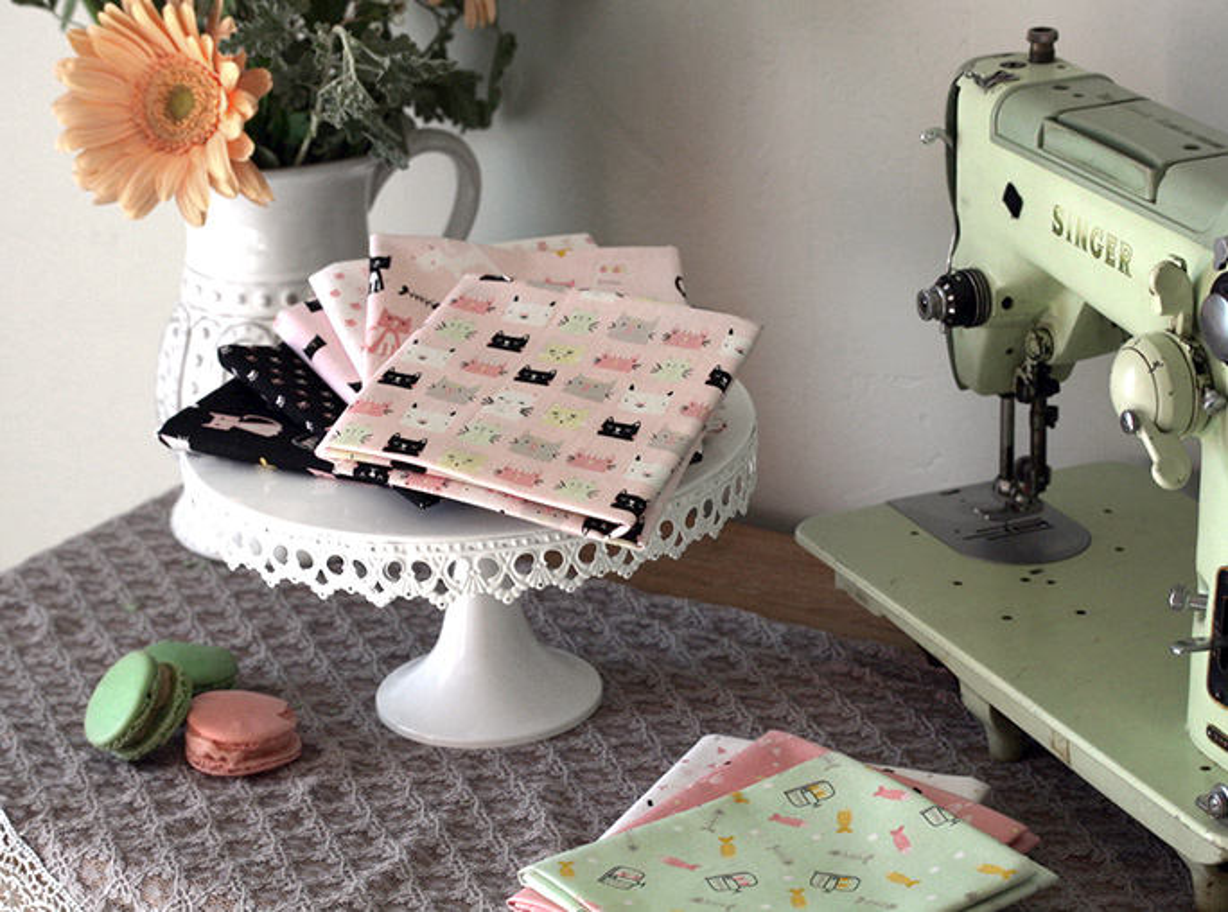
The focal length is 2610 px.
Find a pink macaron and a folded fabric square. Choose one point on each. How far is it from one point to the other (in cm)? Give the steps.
Pink macaron: at (241, 733), depth ≈ 112.0 cm
Folded fabric square: at (548, 403), depth ≈ 106.8 cm
Gap across the image ≈ 19.4 cm
Depth gap = 112.0 − 106.8 = 5.2 cm
Total distance = √(gap across the image² + depth gap²) = √(19.4² + 5.2²) = 20.1 cm
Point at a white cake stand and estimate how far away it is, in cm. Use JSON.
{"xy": [453, 578], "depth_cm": 105.2}
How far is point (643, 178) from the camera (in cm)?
137.7
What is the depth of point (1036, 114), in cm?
105.6
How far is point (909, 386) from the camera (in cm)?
131.9
